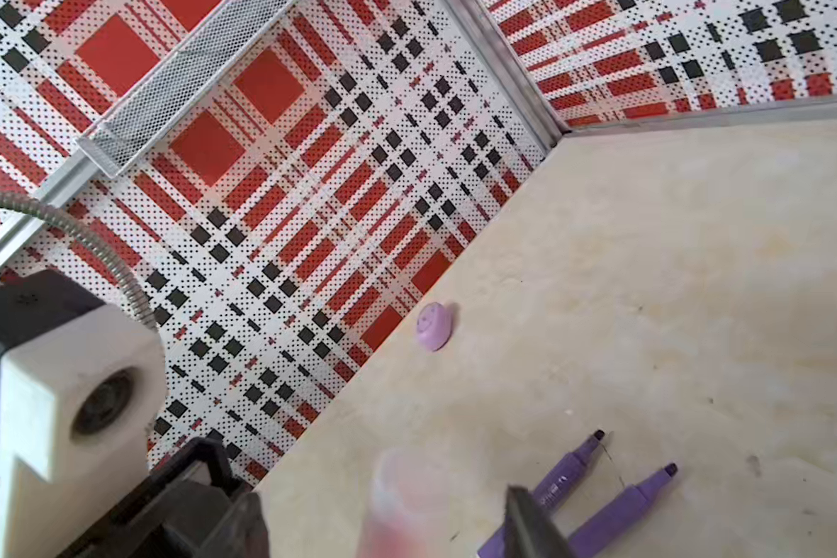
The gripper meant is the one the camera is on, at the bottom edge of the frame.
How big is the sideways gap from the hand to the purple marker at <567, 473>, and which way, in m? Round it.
0.13 m right
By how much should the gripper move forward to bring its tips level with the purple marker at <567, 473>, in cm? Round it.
17 cm
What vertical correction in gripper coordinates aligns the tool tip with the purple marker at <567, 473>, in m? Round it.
0.19 m down
